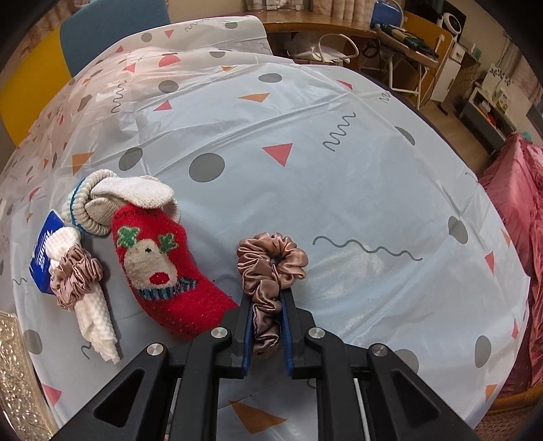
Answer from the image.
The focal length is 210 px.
<question>If you stretched a string from the spot at pixel [213, 323] straight to the spot at pixel [230, 91], how long would it be?
1: 0.46 metres 2: 0.14 metres 3: 0.25 metres</question>
<answer>3: 0.25 metres</answer>
<question>In this picture, how far from the camera is the spot at pixel [203, 108]?
1: 0.29 metres 2: 0.13 metres 3: 0.09 metres 4: 0.20 metres</question>
<answer>4: 0.20 metres</answer>
<question>How distant is the spot at pixel [256, 322] from the spot at pixel [149, 275]?
1: 0.36 metres 2: 0.20 metres 3: 0.11 metres 4: 0.06 metres</question>
<answer>4: 0.06 metres</answer>
<question>Check whether the spot at pixel [340, 271] lies at a greater depth than the spot at pixel [256, 322].
1: Yes 2: No</question>
<answer>1: Yes</answer>
<question>How much farther from the viewer is the spot at pixel [230, 91] than the spot at pixel [149, 275]?
1: 0.03 metres 2: 0.12 metres 3: 0.21 metres 4: 0.06 metres</question>
<answer>2: 0.12 metres</answer>
<question>Given the spot at pixel [213, 323] and the spot at pixel [255, 137], return the one farther from the camera.
1: the spot at pixel [213, 323] 2: the spot at pixel [255, 137]</question>
<answer>2: the spot at pixel [255, 137]</answer>
